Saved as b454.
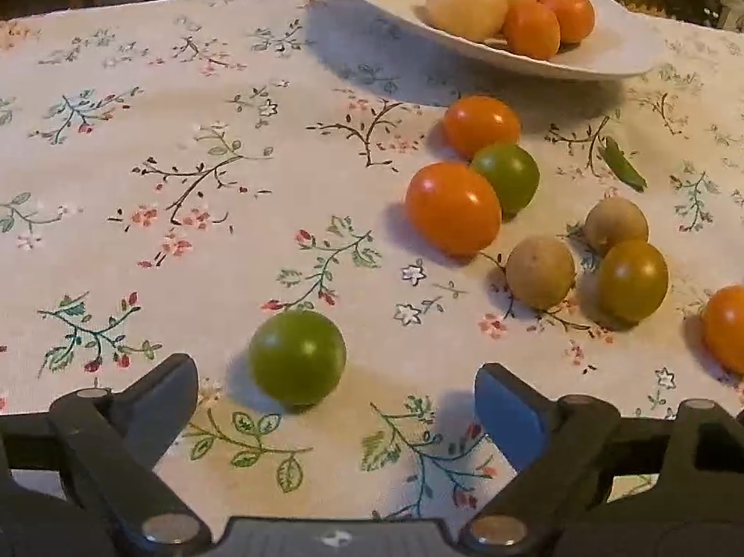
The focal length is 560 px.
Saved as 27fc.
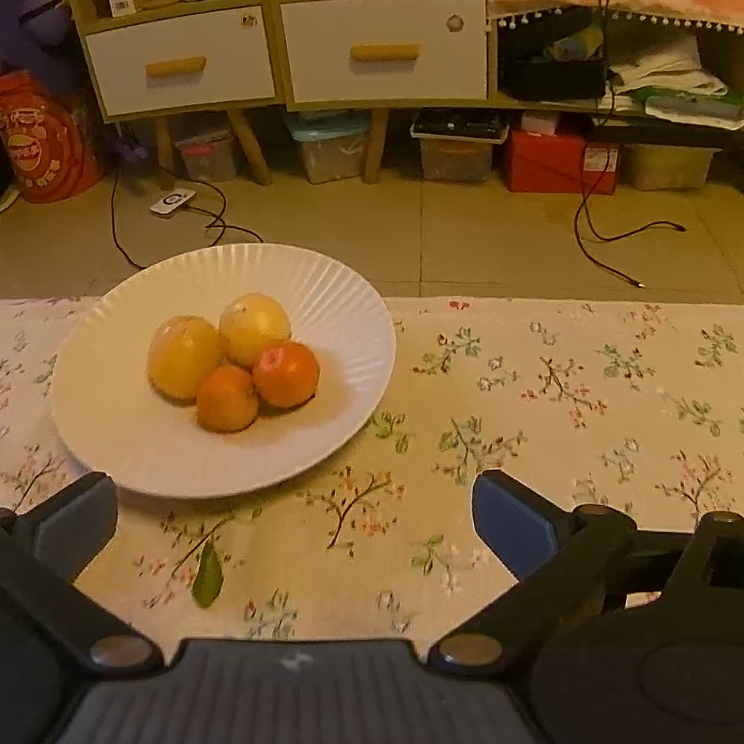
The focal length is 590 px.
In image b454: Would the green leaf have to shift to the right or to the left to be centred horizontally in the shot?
left
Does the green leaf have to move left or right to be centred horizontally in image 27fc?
right
